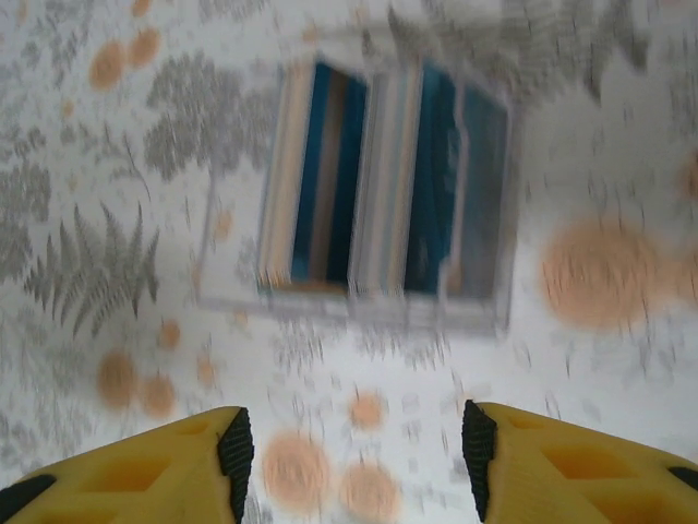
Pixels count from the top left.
Need to align with the credit cards: what's my horizontal and vertical correction? Roughly is fine.

0.03 m to the right; 0.03 m up

0.18 m forward along the gripper axis — would that still leave it short of the credit cards? Answer yes or no.

No

